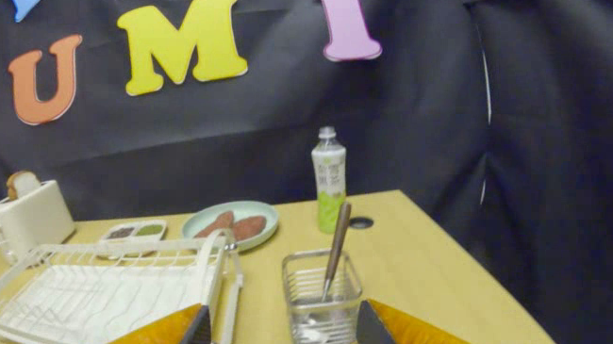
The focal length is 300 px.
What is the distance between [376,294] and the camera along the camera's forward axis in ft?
1.204

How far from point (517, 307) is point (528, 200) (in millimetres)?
555

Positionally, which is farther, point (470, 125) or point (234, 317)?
point (470, 125)

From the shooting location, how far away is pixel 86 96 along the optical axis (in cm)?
68.3

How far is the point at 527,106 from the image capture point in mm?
645

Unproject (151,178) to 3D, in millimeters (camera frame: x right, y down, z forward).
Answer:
(-437, 17, 781)

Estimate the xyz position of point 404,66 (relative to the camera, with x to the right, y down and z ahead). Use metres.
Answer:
(0.277, -0.342, 0.777)

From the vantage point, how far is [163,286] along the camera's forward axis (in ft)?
1.312

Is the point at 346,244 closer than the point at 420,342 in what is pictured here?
No

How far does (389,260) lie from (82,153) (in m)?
0.873

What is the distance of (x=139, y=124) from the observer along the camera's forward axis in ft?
2.421

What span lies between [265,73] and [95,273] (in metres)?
0.661

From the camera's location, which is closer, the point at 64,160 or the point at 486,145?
the point at 64,160

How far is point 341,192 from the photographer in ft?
1.750

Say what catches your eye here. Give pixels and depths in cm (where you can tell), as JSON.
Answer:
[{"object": "small divided tray", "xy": [133, 230], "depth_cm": 61.7}, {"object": "dish rack", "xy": [95, 295], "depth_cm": 36.5}, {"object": "bottle", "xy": [329, 180], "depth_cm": 52.0}, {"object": "wire basket", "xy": [321, 303]}, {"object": "toaster", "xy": [29, 217], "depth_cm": 44.6}, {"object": "spoon", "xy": [334, 253]}]

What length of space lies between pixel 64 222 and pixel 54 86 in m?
0.490

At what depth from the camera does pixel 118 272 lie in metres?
0.428

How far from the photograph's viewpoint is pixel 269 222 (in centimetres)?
59.6
